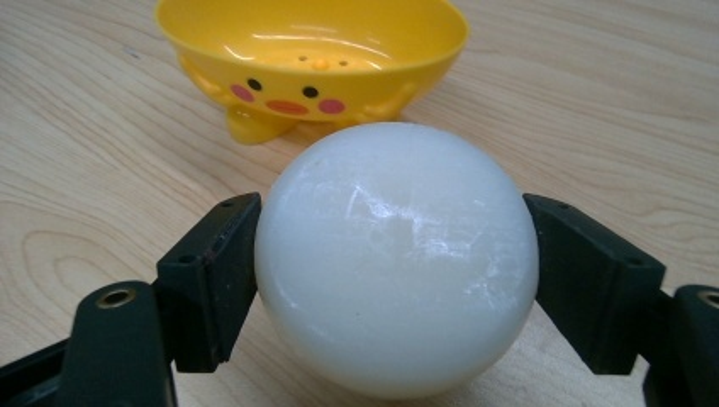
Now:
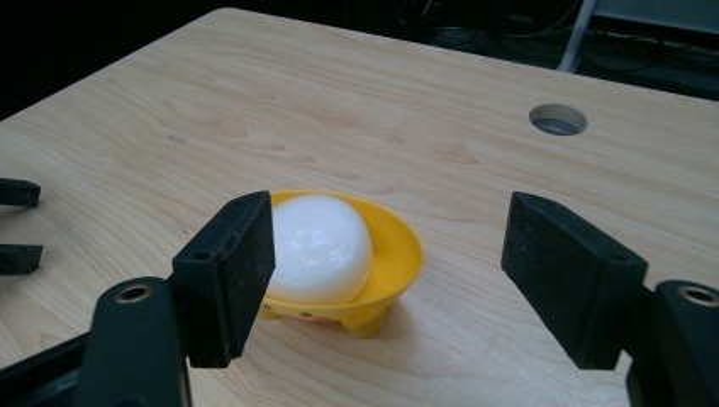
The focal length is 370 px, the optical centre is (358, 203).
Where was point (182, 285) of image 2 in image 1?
on the gripper
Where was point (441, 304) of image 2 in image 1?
[465, 130]
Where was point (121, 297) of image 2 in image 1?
on the gripper
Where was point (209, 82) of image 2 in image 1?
out of view
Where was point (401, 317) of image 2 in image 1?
hidden
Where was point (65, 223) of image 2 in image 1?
out of view
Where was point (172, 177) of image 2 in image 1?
[115, 0]
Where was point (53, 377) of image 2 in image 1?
on the gripper
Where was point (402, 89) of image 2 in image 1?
out of view
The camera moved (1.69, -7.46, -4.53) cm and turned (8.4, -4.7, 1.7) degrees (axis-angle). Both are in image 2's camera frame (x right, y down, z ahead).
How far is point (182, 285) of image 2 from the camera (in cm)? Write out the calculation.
In image 1: it moves with the camera, so can't triangulate
Estimated depth ≈ 6.8 cm
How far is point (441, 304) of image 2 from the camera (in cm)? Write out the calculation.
In image 1: (465, 130)
Lens distortion: small
Corrected for the turn = (465, 130) rotated by (-8.4, 4.7, -1.7) degrees = (495, 180)
Shift in y = 180 - 304 = -124 px
Pixels from centre = 180 - 203 = -23 px
Depth = (focal length * move down - pixels from centre * move ahead) / shift = (370 * (-7.46) - (-23) * (-4.53)) / (-124) = (-2760.2 - 104.19) / (-124) = -2864.39 / (-124) = 23.1 cm
